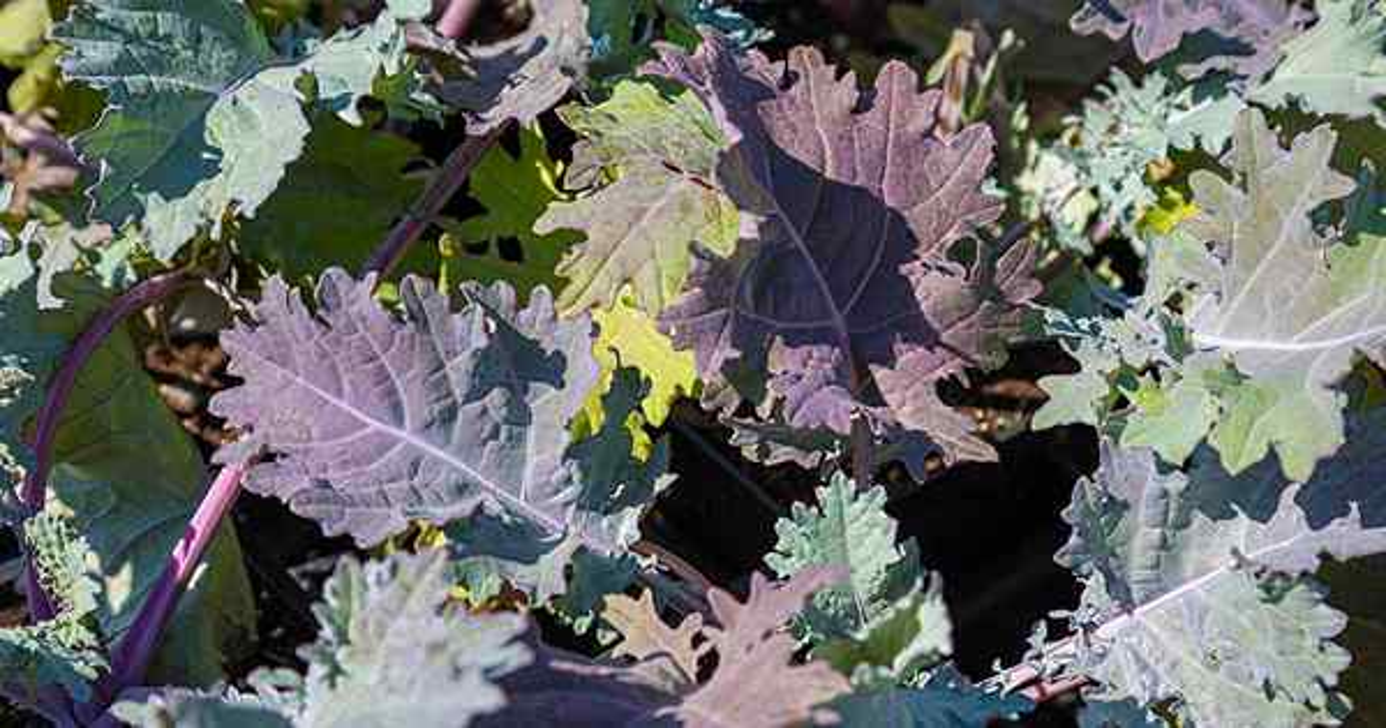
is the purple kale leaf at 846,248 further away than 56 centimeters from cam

yep

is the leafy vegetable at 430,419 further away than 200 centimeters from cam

nope

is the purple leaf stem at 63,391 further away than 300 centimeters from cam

nope

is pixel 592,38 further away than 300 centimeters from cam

nope

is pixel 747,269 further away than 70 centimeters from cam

yep

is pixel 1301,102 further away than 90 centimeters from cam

yep

